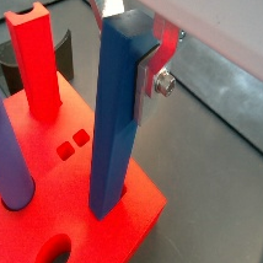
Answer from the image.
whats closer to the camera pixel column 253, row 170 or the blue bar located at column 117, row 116 The blue bar located at column 117, row 116 is closer to the camera.
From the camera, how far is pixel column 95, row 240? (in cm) Pixel column 95, row 240 sits about 19.4 cm away.
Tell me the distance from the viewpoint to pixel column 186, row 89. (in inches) 16.4 in.
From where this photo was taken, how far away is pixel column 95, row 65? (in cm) 41.2 cm from the camera.
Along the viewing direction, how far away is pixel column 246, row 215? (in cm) I'd say 29.3 cm.
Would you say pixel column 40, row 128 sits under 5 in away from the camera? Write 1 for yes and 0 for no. 0
